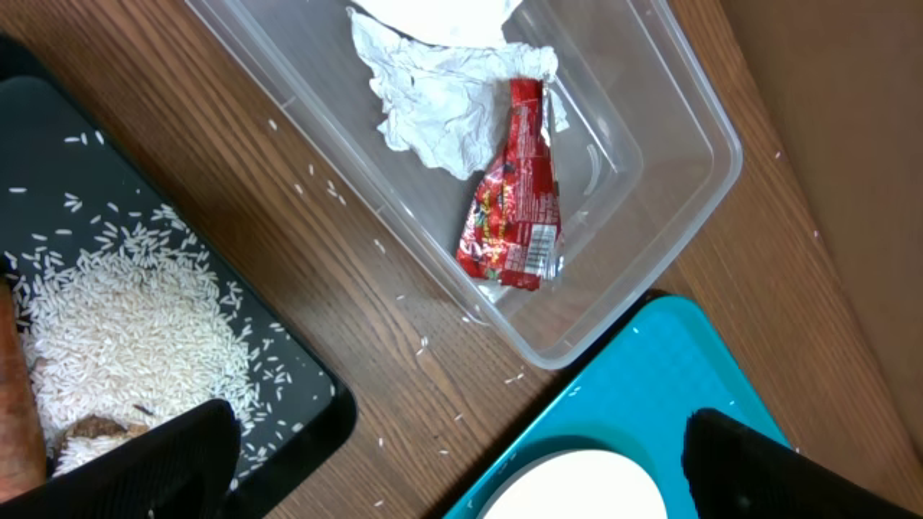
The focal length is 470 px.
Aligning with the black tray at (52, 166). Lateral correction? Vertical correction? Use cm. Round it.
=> Left 22 cm and up 1 cm
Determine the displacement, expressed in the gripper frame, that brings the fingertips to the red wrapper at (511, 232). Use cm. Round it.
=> Right 3 cm, down 5 cm and forward 22 cm
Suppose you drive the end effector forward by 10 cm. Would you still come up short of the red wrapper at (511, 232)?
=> Yes
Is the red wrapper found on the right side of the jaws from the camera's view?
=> Yes
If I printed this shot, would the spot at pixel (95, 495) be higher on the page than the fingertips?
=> No
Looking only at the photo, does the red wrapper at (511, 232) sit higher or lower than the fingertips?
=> Higher
